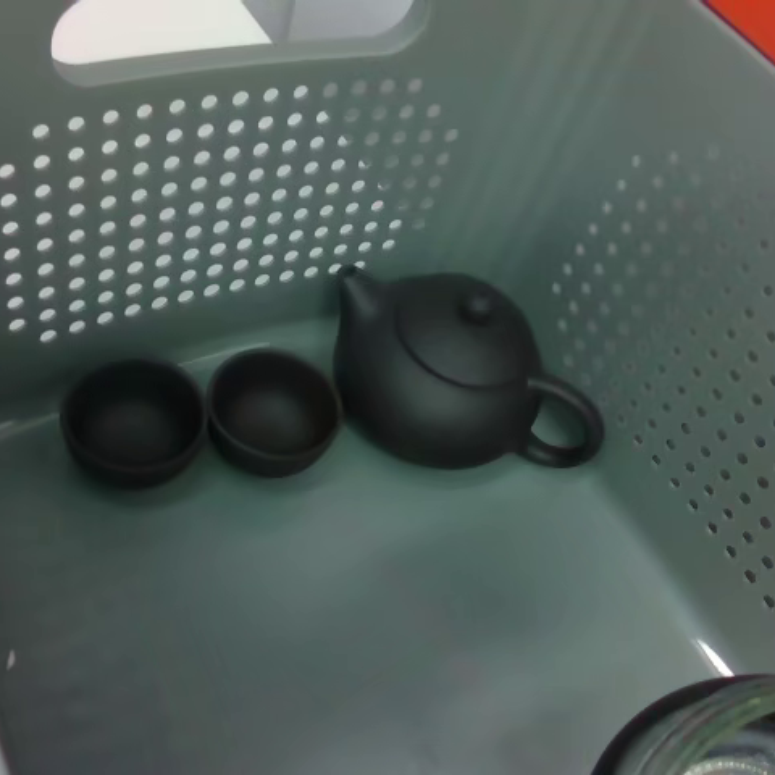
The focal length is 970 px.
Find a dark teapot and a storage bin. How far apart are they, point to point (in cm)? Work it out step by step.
Dark teapot: at (441, 380), depth ≈ 34.7 cm
Storage bin: at (370, 612), depth ≈ 33.4 cm
Gap across the image ≈ 8.3 cm
Depth gap = 34.7 - 33.4 = 1.3 cm
Straight-line distance = sqrt(gap across the image^2 + depth gap^2) = sqrt(8.3^2 + 1.3^2) = 8.4 cm
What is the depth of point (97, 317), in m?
0.34
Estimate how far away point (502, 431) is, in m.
0.36
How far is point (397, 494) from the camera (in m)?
0.36
